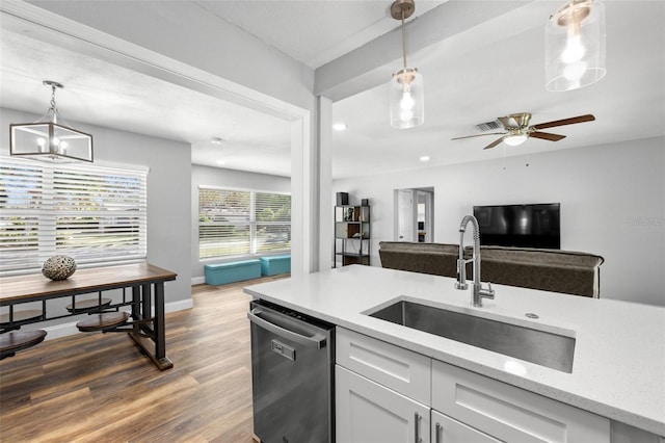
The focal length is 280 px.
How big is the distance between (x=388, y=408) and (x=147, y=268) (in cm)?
291

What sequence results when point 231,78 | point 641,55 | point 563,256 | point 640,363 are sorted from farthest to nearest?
point 563,256 → point 641,55 → point 231,78 → point 640,363

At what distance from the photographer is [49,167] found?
3.13m

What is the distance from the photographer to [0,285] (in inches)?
88.7

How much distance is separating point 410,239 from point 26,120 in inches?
273

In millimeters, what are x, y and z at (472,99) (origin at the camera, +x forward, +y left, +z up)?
(2723, -1335, 1166)

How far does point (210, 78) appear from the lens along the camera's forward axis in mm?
1528

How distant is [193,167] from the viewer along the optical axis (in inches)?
221

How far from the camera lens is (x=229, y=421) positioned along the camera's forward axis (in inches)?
71.8

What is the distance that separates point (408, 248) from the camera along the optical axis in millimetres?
3811

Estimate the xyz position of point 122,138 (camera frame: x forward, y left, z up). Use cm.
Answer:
(349, 258, 101)

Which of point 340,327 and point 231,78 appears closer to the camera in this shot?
point 340,327

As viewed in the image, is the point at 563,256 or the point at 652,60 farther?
the point at 563,256

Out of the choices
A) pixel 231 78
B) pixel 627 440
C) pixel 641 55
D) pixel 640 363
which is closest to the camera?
pixel 627 440

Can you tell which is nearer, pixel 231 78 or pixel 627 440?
pixel 627 440

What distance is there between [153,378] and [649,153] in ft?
21.6

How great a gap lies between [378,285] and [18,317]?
9.72 feet

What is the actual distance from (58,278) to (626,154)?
277 inches

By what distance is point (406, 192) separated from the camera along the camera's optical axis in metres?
7.15

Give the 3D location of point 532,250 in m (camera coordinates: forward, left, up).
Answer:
(2.96, -2.08, -0.30)

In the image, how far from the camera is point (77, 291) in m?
2.19

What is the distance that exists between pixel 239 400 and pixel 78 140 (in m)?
2.36

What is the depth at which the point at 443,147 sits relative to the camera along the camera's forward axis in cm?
452
